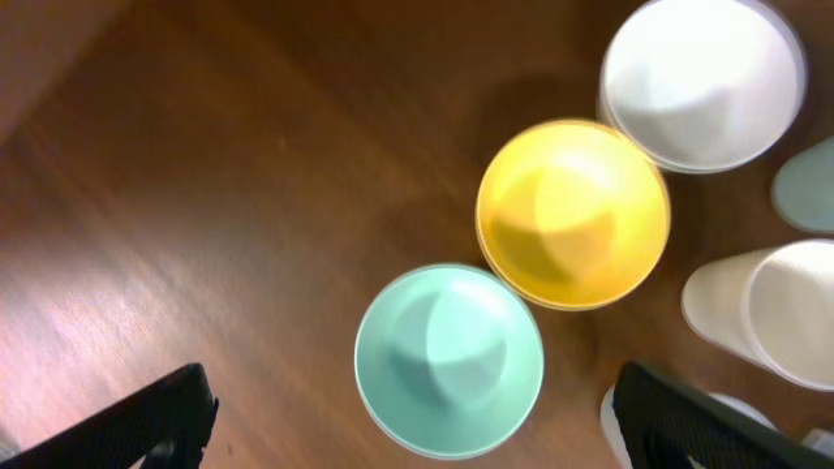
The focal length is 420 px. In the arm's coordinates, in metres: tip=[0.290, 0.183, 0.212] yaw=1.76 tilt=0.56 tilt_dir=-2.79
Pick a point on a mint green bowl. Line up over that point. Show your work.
Mint green bowl: at (450, 356)
Where the gripper would land: (445, 310)
Gap right in the image ≈ 0.004 m
Gap up in the image ≈ -0.033 m
Image right, in the arm's axes = (cos(yaw), sin(yaw)) = (cos(1.76), sin(1.76)) = (-0.188, 0.982)
Image up, in the arm's axes = (-sin(yaw), cos(yaw)) = (-0.982, -0.188)
Move = gap right · image right + gap up · image up = 0.004 · (-0.188, 0.982) + (-0.033) · (-0.982, -0.188) = (0.032, 0.010) m
New position = tip + move = (0.290, 0.183) + (0.032, 0.010) = (0.322, 0.193) m
Distance to move = √(0.032² + 0.010²) = 0.034 m
Lined up already (within 0.02 m)? 0.034 ≥ 0.02, so no
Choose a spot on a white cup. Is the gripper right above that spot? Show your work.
White cup: at (783, 282)
Where the gripper would land: (445, 310)
Gap right in the image ≈ 0.201 m
Gap up in the image ≈ 0.025 m
Image right, in the arm's axes = (cos(yaw), sin(yaw)) = (cos(1.76), sin(1.76)) = (-0.188, 0.982)
Image up, in the arm's axes = (-sin(yaw), cos(yaw)) = (-0.982, -0.188)
Move = gap right · image right + gap up · image up = 0.201 · (-0.188, 0.982) + 0.025 · (-0.982, -0.188) = (-0.062, 0.193) m
New position = tip + move = (0.290, 0.183) + (-0.062, 0.193) = (0.228, 0.376) m
Distance to move = √((-0.062)² + 0.193²) = 0.203 m
Lined up (within 0.02 m)? 0.203 ≥ 0.02, so no
